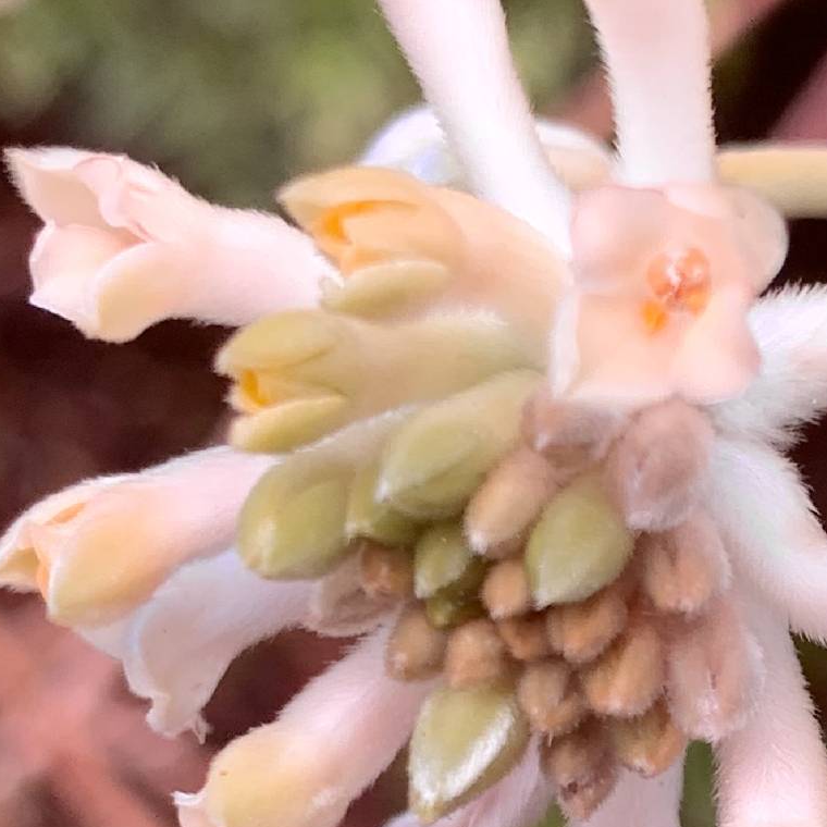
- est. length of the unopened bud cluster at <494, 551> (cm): 2.2
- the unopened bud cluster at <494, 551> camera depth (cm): 9.2
